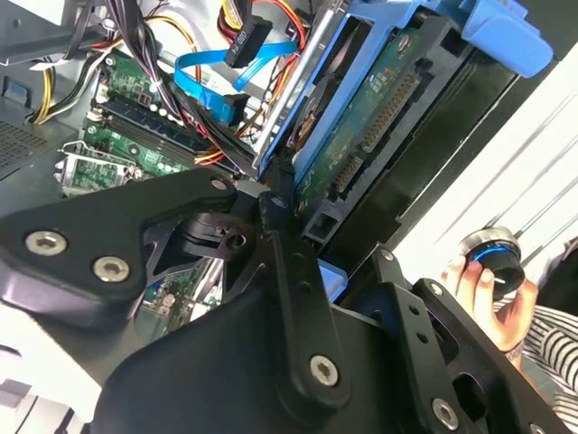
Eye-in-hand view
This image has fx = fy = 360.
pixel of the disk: column 380, row 118
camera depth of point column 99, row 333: 2.5 inches
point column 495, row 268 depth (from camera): 15.5 inches
